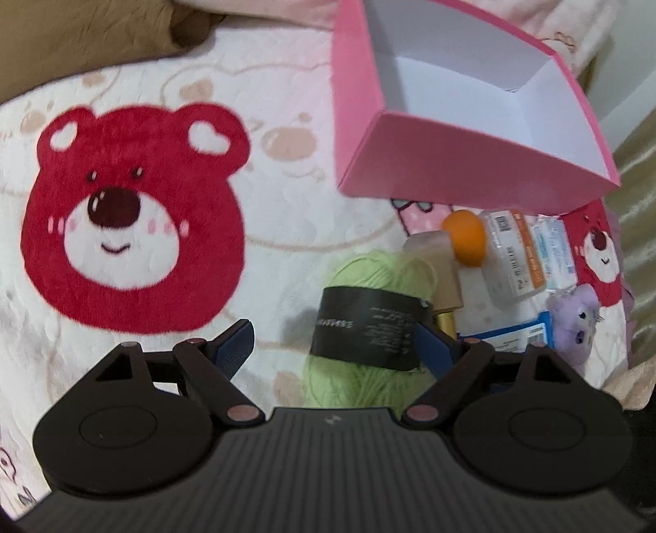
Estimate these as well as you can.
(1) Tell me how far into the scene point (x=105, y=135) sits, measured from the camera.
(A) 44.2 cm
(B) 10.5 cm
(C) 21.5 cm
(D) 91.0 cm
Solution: C
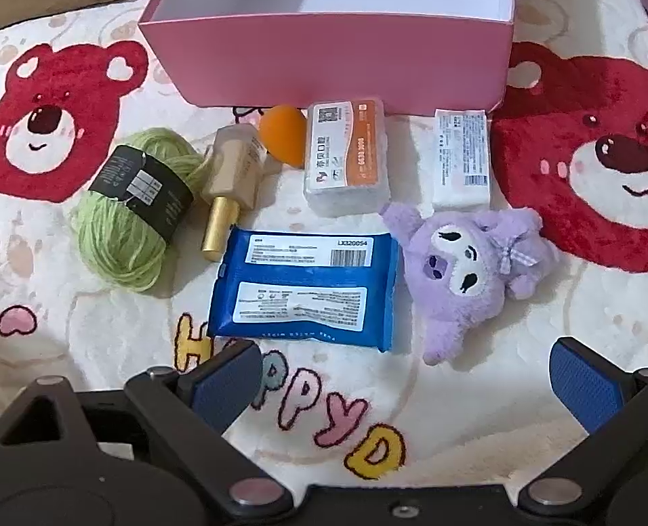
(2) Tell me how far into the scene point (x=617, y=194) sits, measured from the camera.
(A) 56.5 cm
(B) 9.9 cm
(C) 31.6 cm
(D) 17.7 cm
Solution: C
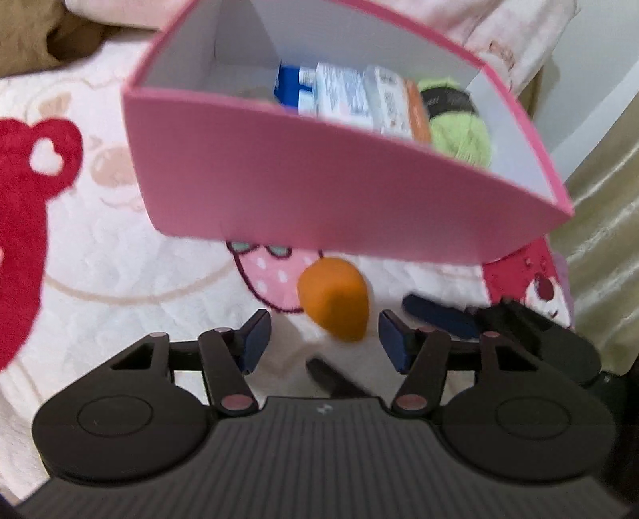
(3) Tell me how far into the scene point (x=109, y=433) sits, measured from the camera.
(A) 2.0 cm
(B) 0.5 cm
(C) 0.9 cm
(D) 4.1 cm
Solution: D
